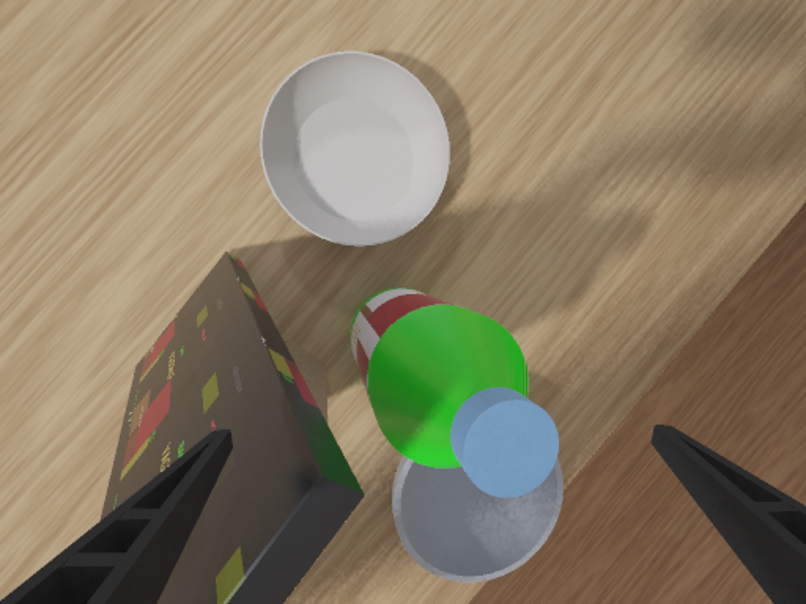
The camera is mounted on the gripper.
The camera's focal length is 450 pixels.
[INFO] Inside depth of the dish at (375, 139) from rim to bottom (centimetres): 2.8
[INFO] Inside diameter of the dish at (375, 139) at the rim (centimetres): 11.5
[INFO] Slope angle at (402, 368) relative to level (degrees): 61
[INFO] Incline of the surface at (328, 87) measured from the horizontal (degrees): 48
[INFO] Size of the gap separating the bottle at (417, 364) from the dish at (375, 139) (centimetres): 3.2
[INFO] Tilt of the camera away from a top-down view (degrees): 12
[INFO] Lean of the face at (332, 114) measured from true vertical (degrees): 90
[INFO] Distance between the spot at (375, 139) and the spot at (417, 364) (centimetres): 19.5
